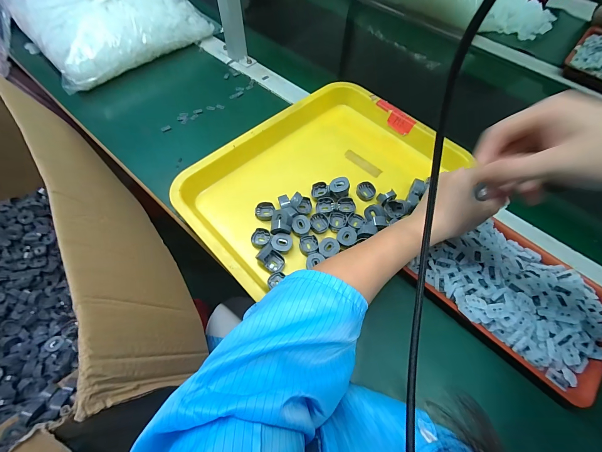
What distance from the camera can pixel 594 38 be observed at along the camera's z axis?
66.3cm

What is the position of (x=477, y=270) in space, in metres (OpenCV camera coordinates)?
(0.213, 0.054, 0.329)

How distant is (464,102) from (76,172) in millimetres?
970

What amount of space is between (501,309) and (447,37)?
738 mm

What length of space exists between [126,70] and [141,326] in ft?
1.707

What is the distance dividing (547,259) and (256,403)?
0.409 meters

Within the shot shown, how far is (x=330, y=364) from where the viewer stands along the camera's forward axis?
0.252m

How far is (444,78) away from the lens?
2.646 feet

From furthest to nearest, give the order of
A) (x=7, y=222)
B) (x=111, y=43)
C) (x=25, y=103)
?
(x=7, y=222), (x=111, y=43), (x=25, y=103)

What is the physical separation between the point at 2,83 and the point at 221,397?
615mm

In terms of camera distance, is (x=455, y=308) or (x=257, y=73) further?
(x=257, y=73)

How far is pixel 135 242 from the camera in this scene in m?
0.397

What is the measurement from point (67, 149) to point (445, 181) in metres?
0.552

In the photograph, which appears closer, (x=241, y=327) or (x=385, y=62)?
(x=241, y=327)

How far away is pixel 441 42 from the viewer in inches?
29.02

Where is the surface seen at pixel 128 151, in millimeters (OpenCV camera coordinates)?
(-281, -121, 445)

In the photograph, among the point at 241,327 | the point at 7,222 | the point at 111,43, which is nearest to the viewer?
the point at 241,327

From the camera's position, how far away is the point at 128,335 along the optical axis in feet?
0.907

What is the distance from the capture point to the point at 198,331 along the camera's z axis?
1.291 feet

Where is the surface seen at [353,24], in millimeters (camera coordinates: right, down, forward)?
(158, -612, 830)

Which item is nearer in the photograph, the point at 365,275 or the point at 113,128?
the point at 365,275

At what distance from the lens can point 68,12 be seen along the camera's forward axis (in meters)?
0.487

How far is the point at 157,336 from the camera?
1.031 ft
